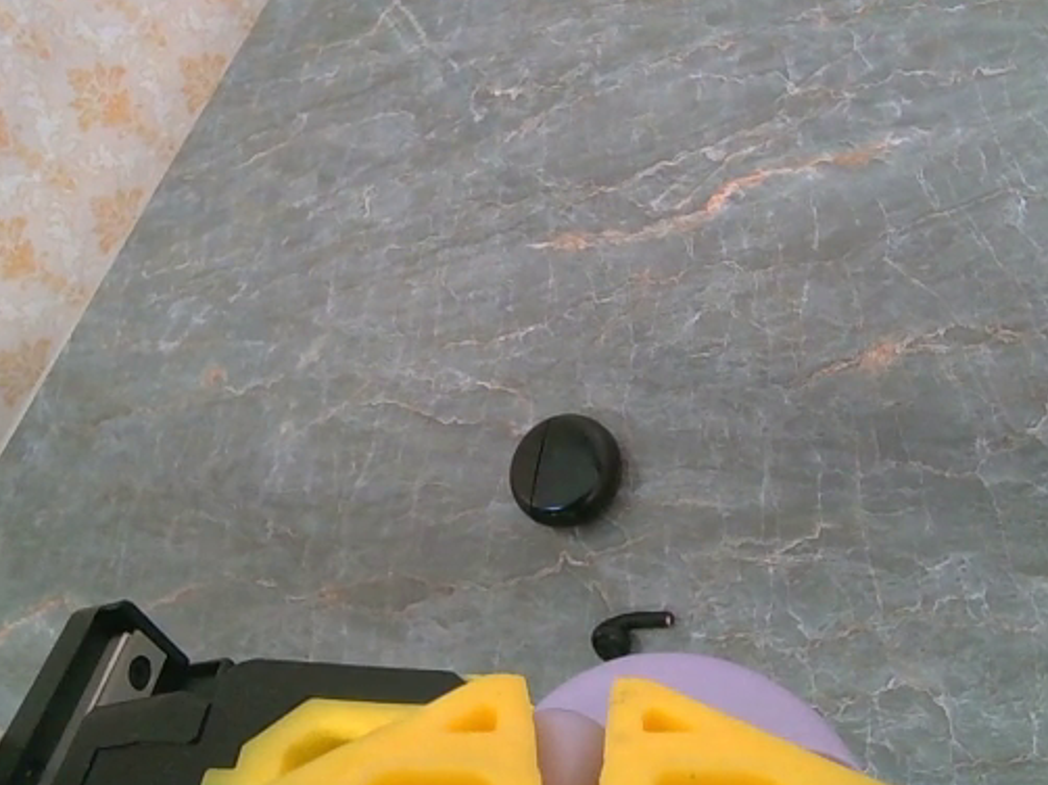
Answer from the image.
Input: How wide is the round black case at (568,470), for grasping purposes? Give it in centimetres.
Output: 4.9 centimetres
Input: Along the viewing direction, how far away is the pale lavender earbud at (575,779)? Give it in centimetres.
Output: 8.4 centimetres
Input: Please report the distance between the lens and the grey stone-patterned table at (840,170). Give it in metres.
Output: 0.363 metres
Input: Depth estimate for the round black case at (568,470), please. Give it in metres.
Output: 0.338 metres
